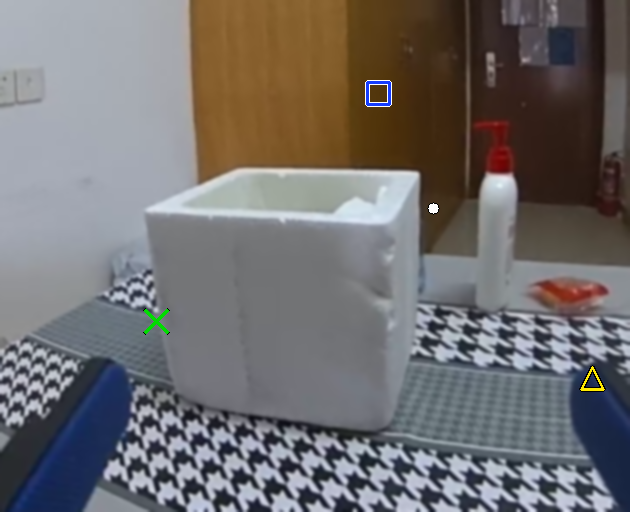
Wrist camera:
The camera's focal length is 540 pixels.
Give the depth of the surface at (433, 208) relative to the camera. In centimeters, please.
around 295.1 centimetres
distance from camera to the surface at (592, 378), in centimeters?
around 9.9 centimetres
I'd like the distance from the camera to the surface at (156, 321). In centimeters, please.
around 57.3 centimetres
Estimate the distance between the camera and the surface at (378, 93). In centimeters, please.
around 184.9 centimetres
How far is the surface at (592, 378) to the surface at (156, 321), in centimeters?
around 53.0 centimetres
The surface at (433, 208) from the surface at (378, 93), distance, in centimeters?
around 122.7 centimetres
